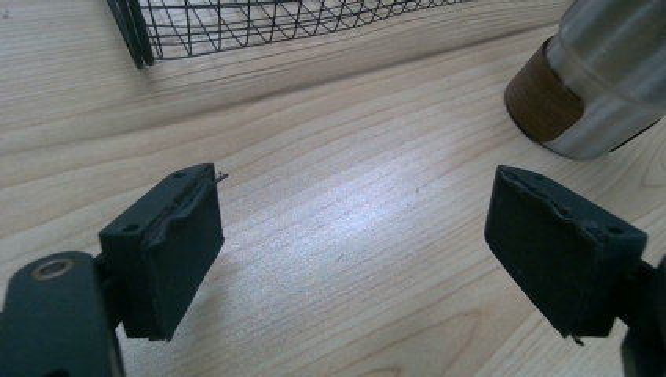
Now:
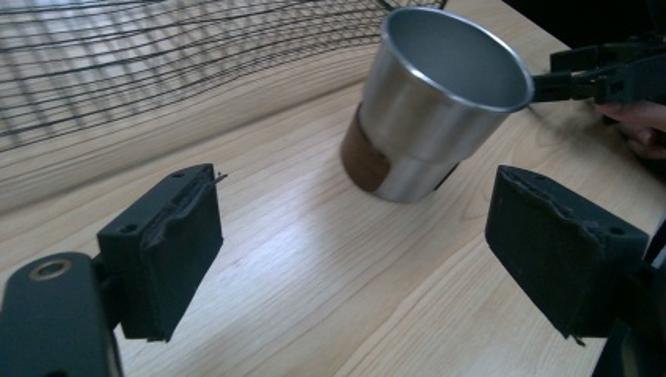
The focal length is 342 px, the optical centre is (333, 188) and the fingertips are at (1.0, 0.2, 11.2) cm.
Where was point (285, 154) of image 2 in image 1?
[451, 94]
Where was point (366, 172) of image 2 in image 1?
[546, 117]
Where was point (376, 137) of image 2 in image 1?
[572, 71]
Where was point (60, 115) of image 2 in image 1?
[244, 32]
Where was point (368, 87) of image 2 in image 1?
[587, 6]
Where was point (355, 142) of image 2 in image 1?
[538, 82]
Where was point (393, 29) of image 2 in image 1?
out of view
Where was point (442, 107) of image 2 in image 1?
out of view
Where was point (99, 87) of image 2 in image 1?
[274, 9]
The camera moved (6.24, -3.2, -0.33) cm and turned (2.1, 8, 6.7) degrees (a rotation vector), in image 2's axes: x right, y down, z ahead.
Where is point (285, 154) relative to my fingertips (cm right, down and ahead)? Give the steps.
In image 1: (451, 94)
Lens distortion: small
With the camera's turn undone = (451, 94) rotated by (-2.1, -8, -6.7) degrees = (389, 101)
Shift in x = 389 - 285 = 104 px
Pixels from centre = 389 - 333 = 56 px
Depth = (focal length * move right - pixels from centre * move ahead) / shift = (342 * 6.24 - 56 * (-0.33)) / 104 = (2134.08 - (-18.48)) / 104 = 2152.56 / 104 = 20.7 cm
Right of the camera = (x - centre x) * depth / focal length = (285 - 333) * 20.7 / 342 = -2.9 cm
Down from the camera = (y - centre y) * depth / focal length = (154 - 188) * 20.7 / 342 = -2.1 cm
From the fingertips = (right, down, depth) - fingertips = (-2.9, -2.1, 20.7) - (1.0, 0.2, 11.2) = (-3.9, -2.3, 9.5) cm
Would the fingertips close on that exact spot? no
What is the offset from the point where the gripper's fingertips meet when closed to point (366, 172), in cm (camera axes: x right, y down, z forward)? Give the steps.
In image 1: (546, 117)
Lens distortion: small
With the camera's turn undone = (546, 117) rotated by (-2.1, -8, -6.7) degrees = (475, 115)
Shift in x = 475 - 366 = 109 px
Pixels from centre = 475 - 333 = 142 px
Depth = (focal length * move right - pixels from centre * move ahead) / shift = (342 * 6.24 - 142 * (-0.33)) / 109 = (2134.08 - (-46.86)) / 109 = 2180.94 / 109 = 20.0 cm
Right of the camera = (x - centre x) * depth / focal length = (366 - 333) * 20.0 / 342 = 1.9 cm
Down from the camera = (y - centre y) * depth / focal length = (172 - 188) * 20.0 / 342 = -0.9 cm
From the fingertips = (right, down, depth) - fingertips = (1.9, -0.9, 20.0) - (1.0, 0.2, 11.2) = (0.9, -1.1, 8.8) cm
Would the fingertips close on that exact spot? no
